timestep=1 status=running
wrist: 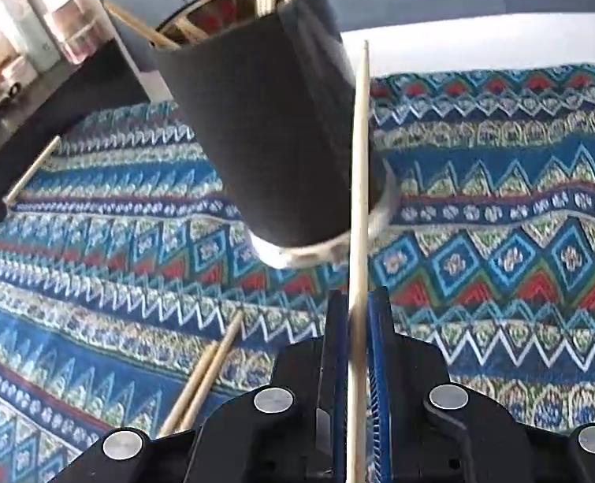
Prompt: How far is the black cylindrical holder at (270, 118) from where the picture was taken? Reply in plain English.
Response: Maybe 246 mm.

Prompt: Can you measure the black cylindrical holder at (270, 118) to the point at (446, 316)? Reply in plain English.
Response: About 141 mm apart.

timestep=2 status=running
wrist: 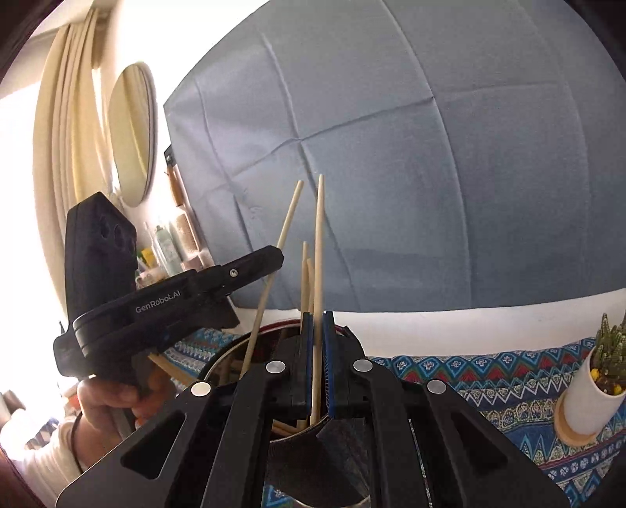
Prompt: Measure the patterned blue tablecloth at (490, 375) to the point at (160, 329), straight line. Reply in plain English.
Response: Roughly 317 mm in a straight line.

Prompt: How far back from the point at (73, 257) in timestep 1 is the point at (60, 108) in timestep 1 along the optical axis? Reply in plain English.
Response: Estimated 212 mm.

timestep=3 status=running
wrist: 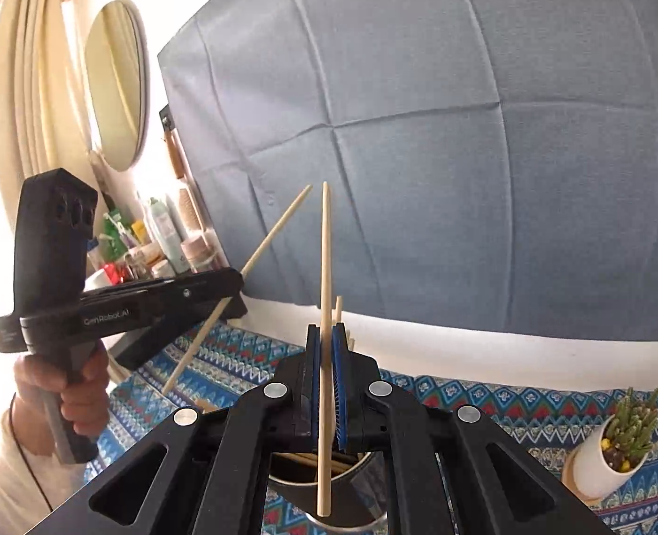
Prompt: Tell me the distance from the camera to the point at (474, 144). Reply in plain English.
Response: Depth: 257 mm.

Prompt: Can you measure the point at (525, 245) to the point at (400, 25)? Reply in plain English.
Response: About 284 mm, straight-line.

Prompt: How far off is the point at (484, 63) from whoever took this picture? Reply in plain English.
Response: Close to 203 mm.

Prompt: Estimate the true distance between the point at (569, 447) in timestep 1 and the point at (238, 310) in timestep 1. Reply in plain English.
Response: 260 mm or so.

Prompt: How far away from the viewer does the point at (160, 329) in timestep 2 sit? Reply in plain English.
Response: Roughly 103 mm.

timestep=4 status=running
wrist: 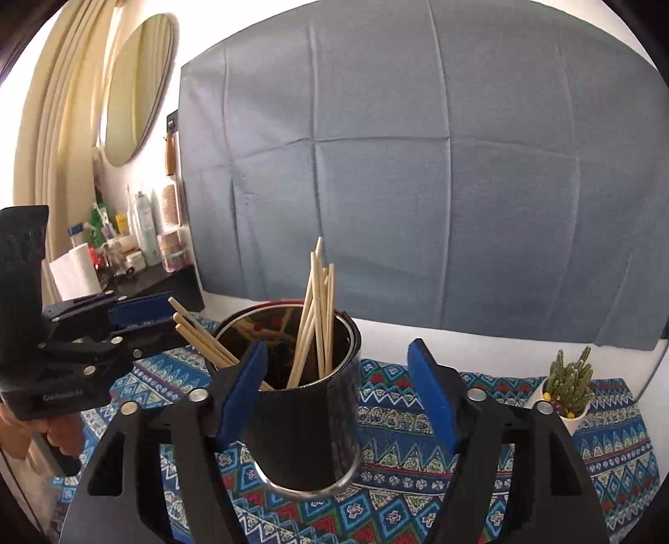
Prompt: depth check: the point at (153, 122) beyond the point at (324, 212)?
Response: yep

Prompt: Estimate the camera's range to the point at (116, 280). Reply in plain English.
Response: It's roughly 532 mm from the lens.

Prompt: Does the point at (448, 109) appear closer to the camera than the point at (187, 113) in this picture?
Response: yep

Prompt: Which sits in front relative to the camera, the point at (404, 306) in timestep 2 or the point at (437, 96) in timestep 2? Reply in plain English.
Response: The point at (437, 96) in timestep 2 is closer.

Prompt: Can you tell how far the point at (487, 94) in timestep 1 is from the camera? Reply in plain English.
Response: The point at (487, 94) in timestep 1 sits about 363 mm away.

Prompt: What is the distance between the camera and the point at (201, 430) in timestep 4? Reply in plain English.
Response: It's 61 mm away.

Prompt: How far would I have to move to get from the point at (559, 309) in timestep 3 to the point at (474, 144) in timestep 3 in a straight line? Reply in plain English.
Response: Looks like 239 mm.

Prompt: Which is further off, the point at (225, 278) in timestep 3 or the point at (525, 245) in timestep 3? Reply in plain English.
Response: The point at (525, 245) in timestep 3, by depth.

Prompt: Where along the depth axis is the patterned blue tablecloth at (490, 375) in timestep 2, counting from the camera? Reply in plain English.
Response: Around 199 mm.

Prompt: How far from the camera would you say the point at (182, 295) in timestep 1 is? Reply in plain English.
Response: I'd say 340 mm.

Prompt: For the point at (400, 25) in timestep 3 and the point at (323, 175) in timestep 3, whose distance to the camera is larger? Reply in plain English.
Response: The point at (323, 175) in timestep 3, it's more distant.

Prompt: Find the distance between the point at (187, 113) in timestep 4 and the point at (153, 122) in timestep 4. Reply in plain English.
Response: roughly 186 mm

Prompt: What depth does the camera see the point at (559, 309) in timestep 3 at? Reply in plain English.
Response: The point at (559, 309) in timestep 3 sits about 286 mm away.

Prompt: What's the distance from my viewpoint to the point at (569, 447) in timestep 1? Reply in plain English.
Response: 67 mm from the camera.

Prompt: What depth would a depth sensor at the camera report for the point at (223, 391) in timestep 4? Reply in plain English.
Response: About 80 mm from the camera.

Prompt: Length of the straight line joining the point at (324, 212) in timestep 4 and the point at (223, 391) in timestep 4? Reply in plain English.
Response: My estimate is 357 mm.

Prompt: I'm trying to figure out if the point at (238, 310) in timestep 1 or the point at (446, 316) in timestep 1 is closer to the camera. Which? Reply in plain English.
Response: That's the point at (446, 316) in timestep 1.

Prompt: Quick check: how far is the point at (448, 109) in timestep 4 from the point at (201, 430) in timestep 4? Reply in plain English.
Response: About 402 mm, straight-line.

